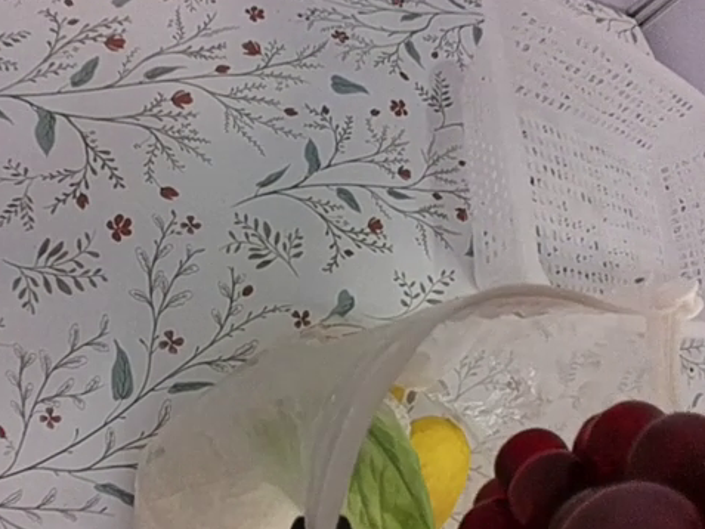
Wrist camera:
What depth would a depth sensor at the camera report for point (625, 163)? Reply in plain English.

I'd say 50.1 cm.

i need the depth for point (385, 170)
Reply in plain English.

It's 37.3 cm away.

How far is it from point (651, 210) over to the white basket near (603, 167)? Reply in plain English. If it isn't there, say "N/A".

Somewhere around 8.3 cm.

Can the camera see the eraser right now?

no

